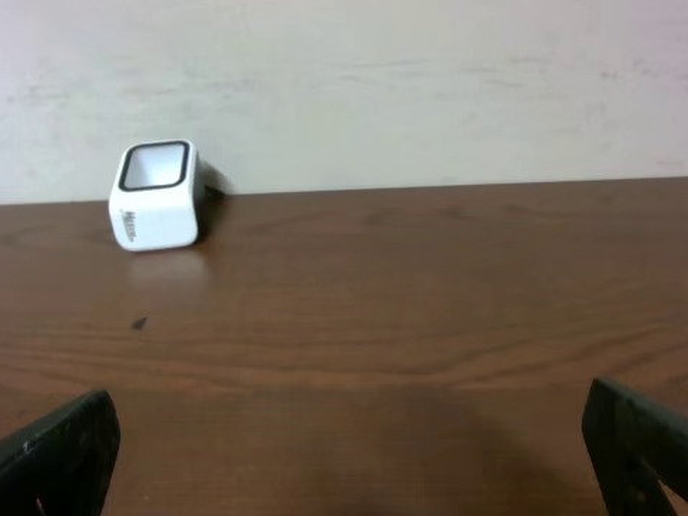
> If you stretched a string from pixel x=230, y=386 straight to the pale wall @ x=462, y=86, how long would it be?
420 mm
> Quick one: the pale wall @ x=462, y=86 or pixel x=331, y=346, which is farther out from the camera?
the pale wall @ x=462, y=86
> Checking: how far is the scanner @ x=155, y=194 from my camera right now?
478 mm
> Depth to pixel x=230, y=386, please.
327 mm
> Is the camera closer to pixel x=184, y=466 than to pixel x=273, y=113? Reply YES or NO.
YES
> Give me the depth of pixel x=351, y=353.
348 mm
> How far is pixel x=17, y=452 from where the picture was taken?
69 mm
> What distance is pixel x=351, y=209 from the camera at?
558 mm
